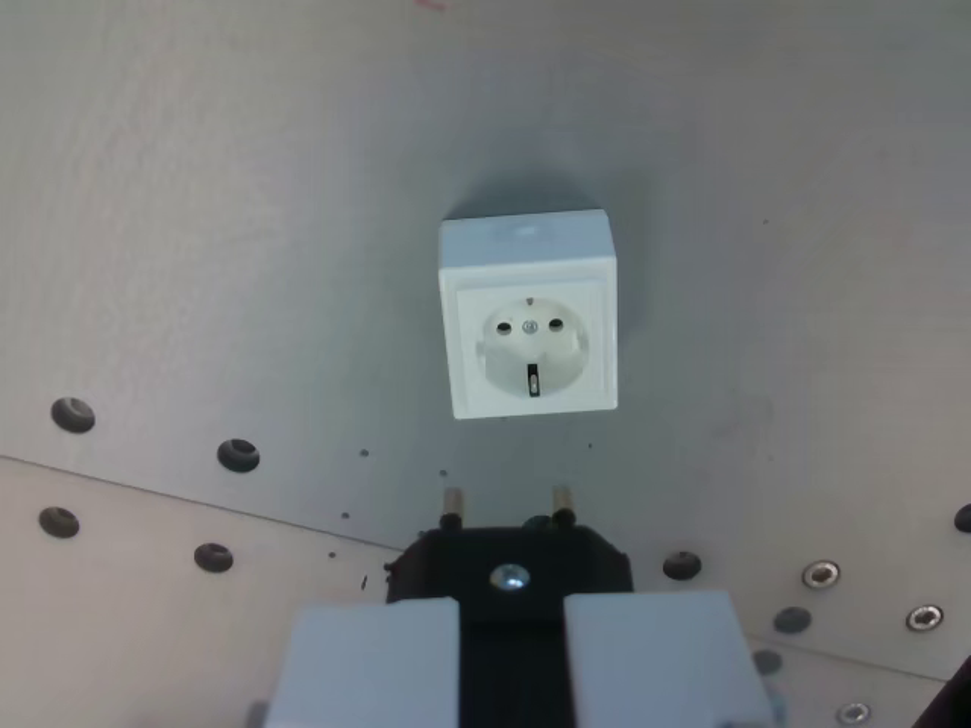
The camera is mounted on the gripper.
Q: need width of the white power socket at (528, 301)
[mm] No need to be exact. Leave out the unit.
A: 59
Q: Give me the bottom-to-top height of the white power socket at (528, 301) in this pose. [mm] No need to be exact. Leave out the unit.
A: 49
